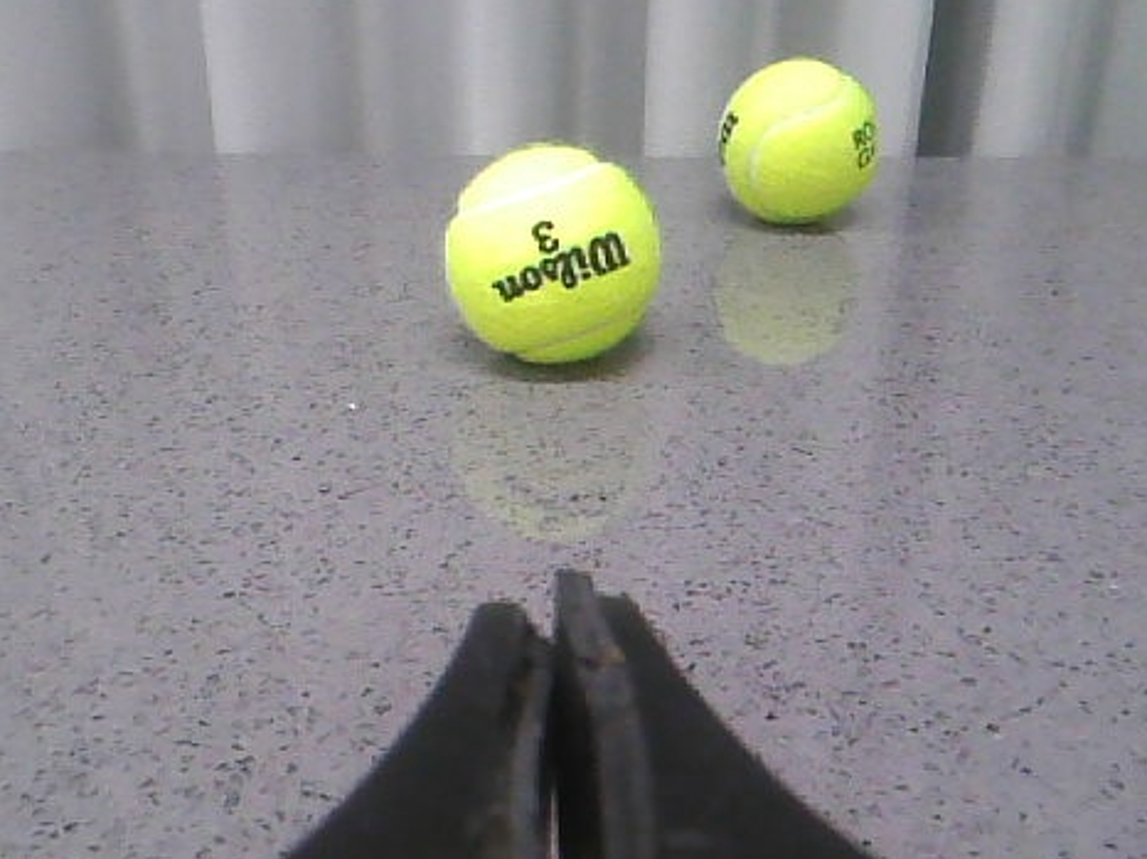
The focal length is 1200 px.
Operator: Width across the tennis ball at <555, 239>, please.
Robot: 0.065 m.
